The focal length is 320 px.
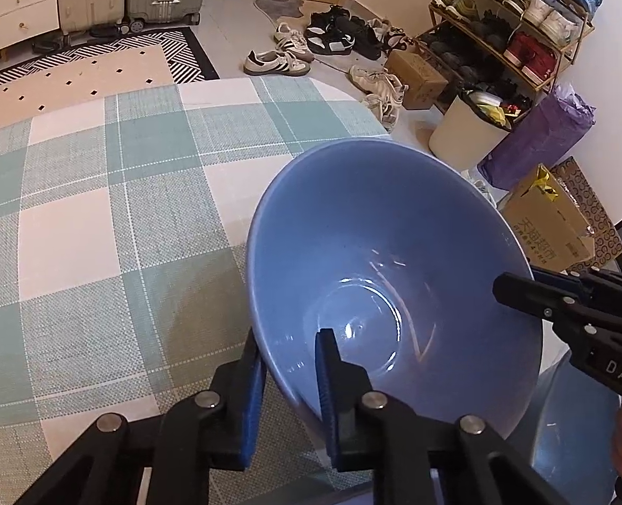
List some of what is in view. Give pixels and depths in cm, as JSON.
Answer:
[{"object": "bench", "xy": [37, 250], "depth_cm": 18.4}]

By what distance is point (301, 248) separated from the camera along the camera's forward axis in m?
0.190

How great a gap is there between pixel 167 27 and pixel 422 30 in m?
1.670

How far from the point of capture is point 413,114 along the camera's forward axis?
60.26 inches

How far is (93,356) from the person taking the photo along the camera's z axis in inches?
6.59

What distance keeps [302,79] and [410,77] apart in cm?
135.2

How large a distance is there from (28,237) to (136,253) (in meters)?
0.104

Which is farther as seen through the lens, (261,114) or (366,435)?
(261,114)

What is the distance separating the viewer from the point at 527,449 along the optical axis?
0.455 feet

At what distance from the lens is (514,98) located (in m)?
1.308

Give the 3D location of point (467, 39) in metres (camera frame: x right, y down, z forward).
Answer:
(0.967, -1.271, 1.456)

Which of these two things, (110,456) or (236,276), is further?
(236,276)

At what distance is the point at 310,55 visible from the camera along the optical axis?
1.432 meters

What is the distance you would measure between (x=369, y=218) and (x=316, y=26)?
6.519 feet

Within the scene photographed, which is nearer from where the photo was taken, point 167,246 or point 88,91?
point 167,246

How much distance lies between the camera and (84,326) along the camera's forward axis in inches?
6.86

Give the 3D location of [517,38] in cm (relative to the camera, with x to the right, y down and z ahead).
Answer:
(106.6, -107.4, 110.2)

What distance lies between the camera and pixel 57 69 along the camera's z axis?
0.999 metres
